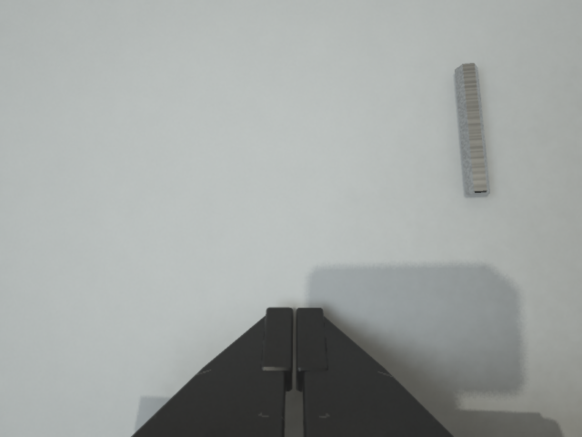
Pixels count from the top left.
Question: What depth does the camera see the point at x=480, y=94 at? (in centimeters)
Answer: The depth is 12.6 centimeters.

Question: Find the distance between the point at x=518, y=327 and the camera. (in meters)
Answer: It's 0.112 meters away.

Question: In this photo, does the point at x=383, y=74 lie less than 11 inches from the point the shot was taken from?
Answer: Yes.

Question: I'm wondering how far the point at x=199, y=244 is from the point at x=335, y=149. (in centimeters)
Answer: Straight line: 5.1 centimeters.

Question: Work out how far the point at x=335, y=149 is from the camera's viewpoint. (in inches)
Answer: About 5.1 inches from the camera.

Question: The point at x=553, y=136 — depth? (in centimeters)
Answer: It's 12.0 centimeters away.

